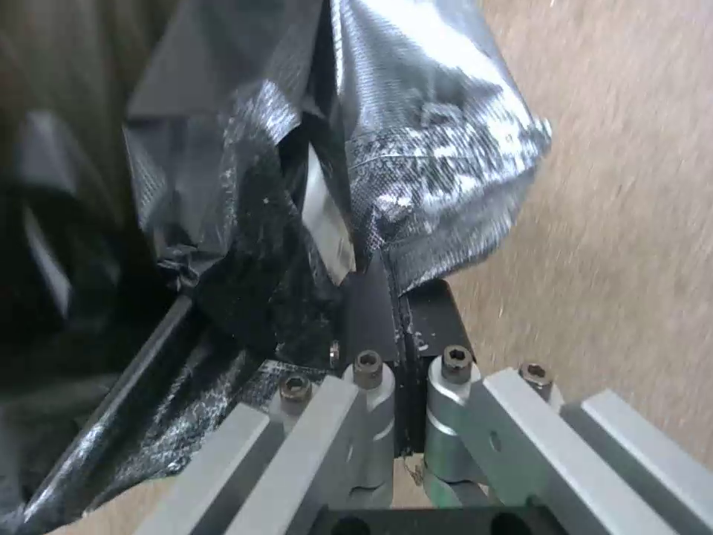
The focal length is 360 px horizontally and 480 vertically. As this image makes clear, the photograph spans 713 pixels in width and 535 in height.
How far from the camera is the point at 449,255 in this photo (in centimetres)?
12.3

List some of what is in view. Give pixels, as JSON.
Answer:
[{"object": "trash bag", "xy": [417, 157]}]

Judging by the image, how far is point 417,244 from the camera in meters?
0.123

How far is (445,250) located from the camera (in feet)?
0.402
